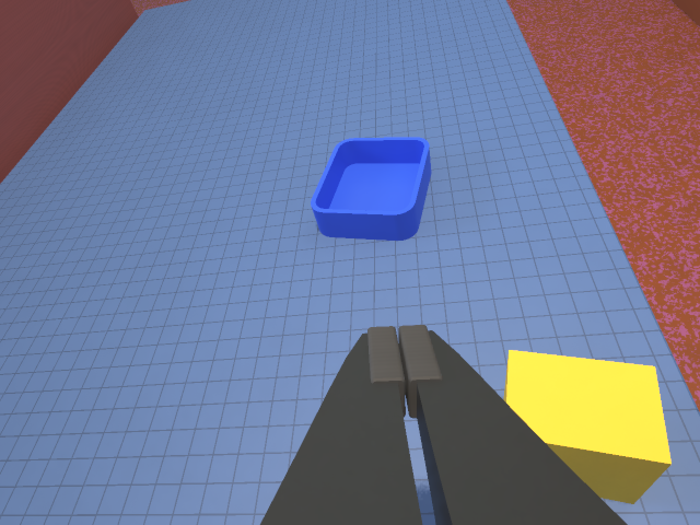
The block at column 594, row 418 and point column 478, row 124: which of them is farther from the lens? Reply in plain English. Of the block at column 594, row 418 and point column 478, row 124, the one with the larger depth is point column 478, row 124.
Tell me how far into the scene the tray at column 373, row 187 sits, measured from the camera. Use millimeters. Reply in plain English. In this image, the depth of the tray at column 373, row 187 is roughly 435 mm.
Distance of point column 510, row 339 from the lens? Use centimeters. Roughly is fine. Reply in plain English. The camera is separated from point column 510, row 339 by 31 cm.
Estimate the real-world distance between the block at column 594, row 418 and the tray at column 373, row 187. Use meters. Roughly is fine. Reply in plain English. In the real scene, the block at column 594, row 418 and the tray at column 373, row 187 are separated by 0.28 m, point to point.
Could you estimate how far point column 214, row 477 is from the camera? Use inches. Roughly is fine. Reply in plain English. Seen from the camera, point column 214, row 477 lies at a depth of 11 in.
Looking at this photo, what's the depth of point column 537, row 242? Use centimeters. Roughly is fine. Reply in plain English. From the lens, point column 537, row 242 is about 36 cm away.
